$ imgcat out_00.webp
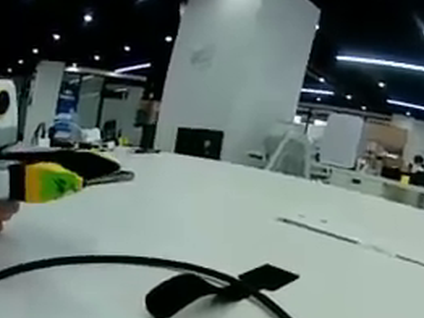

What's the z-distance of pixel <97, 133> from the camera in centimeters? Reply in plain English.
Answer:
Looking through the camera, pixel <97, 133> is about 141.1 centimeters away.
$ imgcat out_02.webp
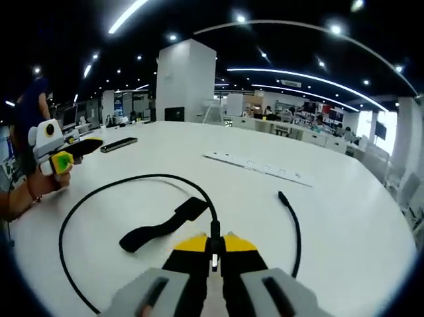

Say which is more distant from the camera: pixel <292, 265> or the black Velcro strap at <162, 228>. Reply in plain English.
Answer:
Of pixel <292, 265> and the black Velcro strap at <162, 228>, the more remote from the camera is the black Velcro strap at <162, 228>.
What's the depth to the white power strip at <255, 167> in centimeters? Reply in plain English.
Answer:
The white power strip at <255, 167> appears at a camera distance of 32.9 centimeters.
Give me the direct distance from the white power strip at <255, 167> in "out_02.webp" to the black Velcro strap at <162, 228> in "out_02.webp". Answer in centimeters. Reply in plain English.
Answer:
The white power strip at <255, 167> in "out_02.webp" and the black Velcro strap at <162, 228> in "out_02.webp" sit about 25.6 centimeters from each other.
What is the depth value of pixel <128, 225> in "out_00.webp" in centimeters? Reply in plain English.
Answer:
From the lens, pixel <128, 225> in "out_00.webp" is about 36.9 centimeters away.
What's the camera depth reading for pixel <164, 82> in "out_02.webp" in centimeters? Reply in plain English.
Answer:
Pixel <164, 82> in "out_02.webp" sits 254.8 centimeters from the camera.
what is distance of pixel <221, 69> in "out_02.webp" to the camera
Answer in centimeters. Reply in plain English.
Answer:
Pixel <221, 69> in "out_02.webp" is at a depth of 412.8 centimeters.
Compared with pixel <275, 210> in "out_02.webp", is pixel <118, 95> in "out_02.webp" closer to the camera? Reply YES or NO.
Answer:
NO
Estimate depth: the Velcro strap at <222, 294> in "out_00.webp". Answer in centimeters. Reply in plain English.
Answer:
The scene depth at the Velcro strap at <222, 294> in "out_00.webp" is 21.1 centimeters.
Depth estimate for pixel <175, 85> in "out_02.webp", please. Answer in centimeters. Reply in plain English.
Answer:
From the look of it, pixel <175, 85> in "out_02.webp" is 243.3 centimeters from the camera.
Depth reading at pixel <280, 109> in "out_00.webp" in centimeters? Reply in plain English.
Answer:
Pixel <280, 109> in "out_00.webp" lies at roughly 328.6 centimeters from the camera.
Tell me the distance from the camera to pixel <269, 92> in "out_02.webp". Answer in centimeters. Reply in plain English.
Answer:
The camera sees pixel <269, 92> in "out_02.webp" at a depth of 498.0 centimeters.
